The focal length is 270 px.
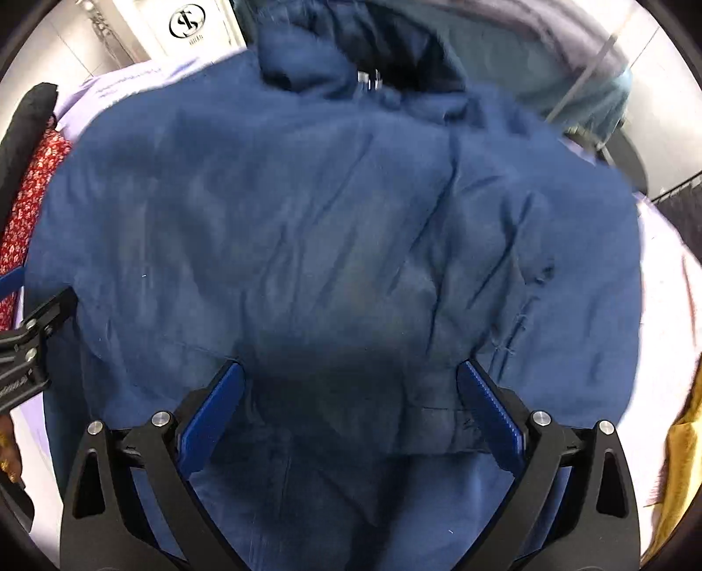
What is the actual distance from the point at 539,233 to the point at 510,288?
0.042 meters

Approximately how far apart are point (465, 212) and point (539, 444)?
0.382ft

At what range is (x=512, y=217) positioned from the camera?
13.2 centimetres

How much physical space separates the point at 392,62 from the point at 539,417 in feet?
0.876

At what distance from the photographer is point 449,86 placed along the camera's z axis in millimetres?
167

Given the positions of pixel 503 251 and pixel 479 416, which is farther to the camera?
pixel 503 251

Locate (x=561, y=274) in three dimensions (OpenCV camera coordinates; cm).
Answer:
(13.3, -0.9, 13.1)

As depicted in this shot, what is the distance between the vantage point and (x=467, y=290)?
0.130 m

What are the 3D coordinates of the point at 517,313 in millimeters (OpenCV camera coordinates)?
(93, 14, 129)

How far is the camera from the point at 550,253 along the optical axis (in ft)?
0.430

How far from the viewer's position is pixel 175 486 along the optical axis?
0.040m

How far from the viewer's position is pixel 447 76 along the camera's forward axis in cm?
16.0

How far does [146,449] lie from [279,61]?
0.253 m

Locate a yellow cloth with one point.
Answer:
(676, 465)

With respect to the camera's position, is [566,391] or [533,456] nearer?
[533,456]

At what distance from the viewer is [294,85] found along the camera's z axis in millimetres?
171

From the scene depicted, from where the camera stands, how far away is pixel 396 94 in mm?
175

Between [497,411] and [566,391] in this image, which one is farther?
[566,391]
